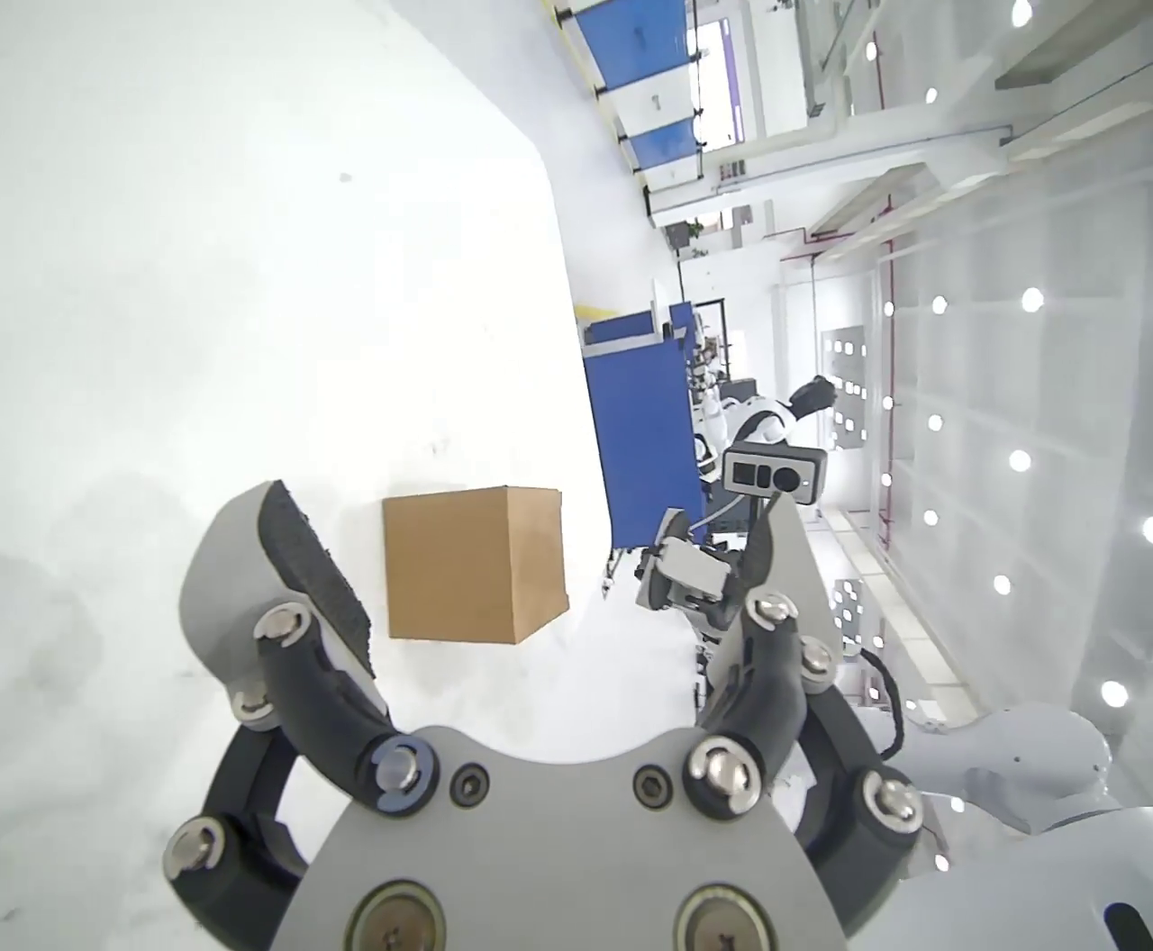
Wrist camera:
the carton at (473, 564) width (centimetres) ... 10
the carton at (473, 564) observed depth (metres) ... 0.23
